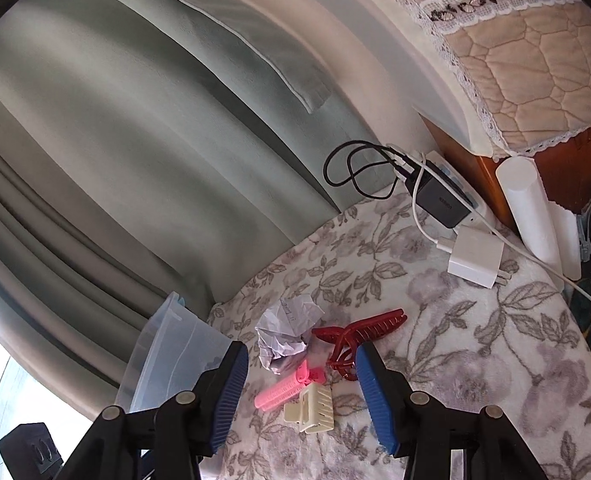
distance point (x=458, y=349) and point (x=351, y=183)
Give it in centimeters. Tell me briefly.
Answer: distance from point (x=458, y=349) to point (x=351, y=183) is roughly 32.3 centimetres
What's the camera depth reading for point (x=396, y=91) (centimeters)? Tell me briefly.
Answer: Looking through the camera, point (x=396, y=91) is about 34.7 centimetres away.
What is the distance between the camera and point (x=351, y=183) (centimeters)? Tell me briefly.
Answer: The distance between the lens and point (x=351, y=183) is 44.1 centimetres.
